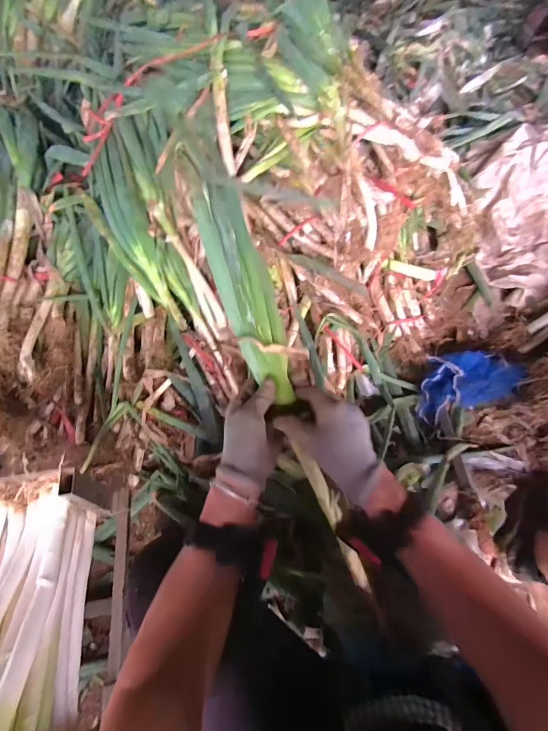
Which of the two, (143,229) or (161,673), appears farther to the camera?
(143,229)

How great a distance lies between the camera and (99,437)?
0.774 m

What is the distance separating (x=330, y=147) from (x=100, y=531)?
1.025m

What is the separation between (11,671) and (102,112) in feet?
3.376

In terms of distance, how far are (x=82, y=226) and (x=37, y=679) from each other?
882 millimetres

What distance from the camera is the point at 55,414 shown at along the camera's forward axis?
0.863 m

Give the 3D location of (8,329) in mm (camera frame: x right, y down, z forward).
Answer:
(-568, -77, 723)

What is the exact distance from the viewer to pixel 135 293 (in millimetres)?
813

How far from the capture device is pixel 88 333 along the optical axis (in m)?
0.862

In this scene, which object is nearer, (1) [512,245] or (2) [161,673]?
(2) [161,673]

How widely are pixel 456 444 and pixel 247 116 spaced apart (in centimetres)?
90.1

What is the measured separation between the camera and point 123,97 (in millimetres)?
801

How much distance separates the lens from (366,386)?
0.841 metres

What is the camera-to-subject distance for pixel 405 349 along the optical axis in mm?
900

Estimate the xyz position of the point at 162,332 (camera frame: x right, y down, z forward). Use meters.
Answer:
(-0.253, -0.075, 0.763)

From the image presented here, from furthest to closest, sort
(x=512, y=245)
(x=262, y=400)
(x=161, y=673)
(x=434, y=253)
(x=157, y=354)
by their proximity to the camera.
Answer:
(x=512, y=245) > (x=434, y=253) > (x=157, y=354) > (x=262, y=400) > (x=161, y=673)

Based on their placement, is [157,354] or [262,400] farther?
[157,354]

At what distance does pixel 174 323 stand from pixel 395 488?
2.027ft

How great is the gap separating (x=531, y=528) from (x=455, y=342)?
48.2 cm

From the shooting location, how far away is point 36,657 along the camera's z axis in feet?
1.369

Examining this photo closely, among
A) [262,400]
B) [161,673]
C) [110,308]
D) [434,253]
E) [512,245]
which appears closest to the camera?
[161,673]

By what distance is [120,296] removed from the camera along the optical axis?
829mm

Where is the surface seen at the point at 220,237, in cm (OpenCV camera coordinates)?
(-6.5, -15.4, 40.6)
